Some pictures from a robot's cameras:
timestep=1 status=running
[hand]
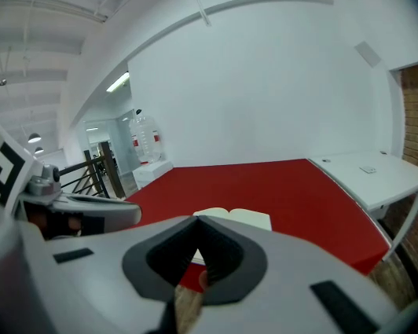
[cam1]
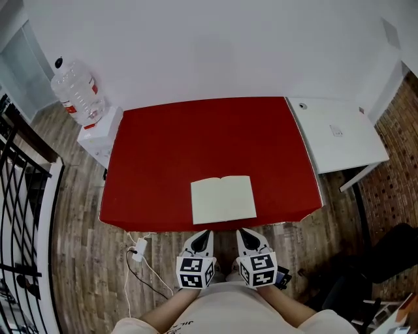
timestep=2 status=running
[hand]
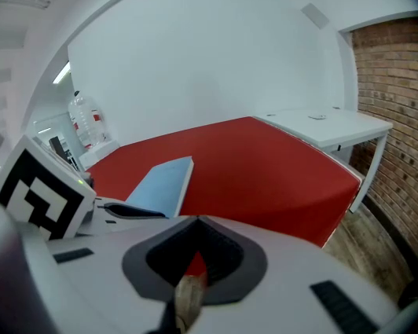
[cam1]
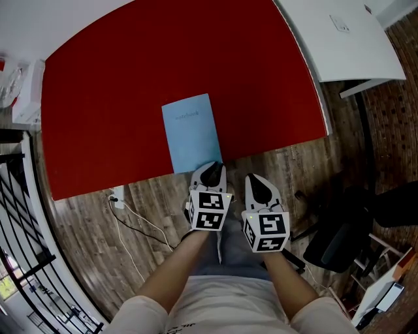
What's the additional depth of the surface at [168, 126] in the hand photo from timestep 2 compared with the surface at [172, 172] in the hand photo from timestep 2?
55.9 cm
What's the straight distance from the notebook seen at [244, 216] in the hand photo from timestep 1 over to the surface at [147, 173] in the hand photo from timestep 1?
88.2 cm
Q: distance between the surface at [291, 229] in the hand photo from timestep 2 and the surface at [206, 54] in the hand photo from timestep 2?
98.2 cm
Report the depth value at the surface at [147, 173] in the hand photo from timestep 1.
96.9 cm
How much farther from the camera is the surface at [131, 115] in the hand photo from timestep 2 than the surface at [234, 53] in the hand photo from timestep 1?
13.7 cm
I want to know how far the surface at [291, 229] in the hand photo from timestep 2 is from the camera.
14.8 cm
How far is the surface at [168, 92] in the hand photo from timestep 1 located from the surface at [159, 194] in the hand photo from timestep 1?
90.2 cm
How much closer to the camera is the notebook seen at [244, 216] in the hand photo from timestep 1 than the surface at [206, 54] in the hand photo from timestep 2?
20.7 cm
